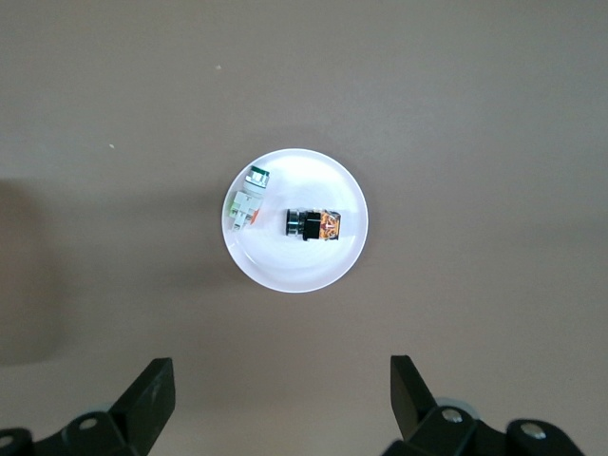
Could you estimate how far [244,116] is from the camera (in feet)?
1.502

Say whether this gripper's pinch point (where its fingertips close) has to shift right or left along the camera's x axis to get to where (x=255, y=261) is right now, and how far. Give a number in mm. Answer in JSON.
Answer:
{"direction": "left", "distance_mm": 57}

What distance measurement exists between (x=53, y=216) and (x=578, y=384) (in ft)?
2.516

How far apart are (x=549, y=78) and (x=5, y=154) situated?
691 mm

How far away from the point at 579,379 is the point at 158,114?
0.687 m

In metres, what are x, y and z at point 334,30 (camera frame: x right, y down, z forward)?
(0.035, -0.239, 0.440)

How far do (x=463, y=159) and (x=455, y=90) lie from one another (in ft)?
0.279

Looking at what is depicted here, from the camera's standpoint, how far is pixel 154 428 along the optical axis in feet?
0.426

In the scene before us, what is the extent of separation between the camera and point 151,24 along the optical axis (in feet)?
1.433

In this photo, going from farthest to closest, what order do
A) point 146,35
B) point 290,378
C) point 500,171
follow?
1. point 290,378
2. point 500,171
3. point 146,35

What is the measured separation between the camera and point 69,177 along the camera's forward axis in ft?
1.540

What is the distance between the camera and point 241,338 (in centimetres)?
51.2

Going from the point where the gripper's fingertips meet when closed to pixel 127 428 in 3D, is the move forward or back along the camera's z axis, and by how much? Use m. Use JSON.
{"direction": "back", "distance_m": 0.052}

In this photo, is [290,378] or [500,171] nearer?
[500,171]

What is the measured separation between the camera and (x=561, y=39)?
44.4 centimetres

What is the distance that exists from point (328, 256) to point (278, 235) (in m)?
0.071

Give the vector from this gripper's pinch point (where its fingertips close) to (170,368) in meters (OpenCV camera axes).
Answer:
(-0.045, -0.003, -0.014)

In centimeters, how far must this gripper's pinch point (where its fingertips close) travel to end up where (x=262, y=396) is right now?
41.0

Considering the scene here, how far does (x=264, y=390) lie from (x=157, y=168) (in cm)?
34.1

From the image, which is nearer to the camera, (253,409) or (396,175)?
(396,175)

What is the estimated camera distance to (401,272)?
1.627 ft

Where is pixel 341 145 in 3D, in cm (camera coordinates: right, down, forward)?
(4.5, -10.6, 46.6)

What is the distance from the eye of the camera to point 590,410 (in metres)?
0.536

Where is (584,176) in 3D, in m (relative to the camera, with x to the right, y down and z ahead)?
(0.362, -0.069, 0.474)

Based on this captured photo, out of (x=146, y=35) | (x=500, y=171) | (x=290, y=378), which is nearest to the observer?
(x=146, y=35)

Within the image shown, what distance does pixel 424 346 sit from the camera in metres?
0.515

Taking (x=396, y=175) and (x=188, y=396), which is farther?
(x=188, y=396)
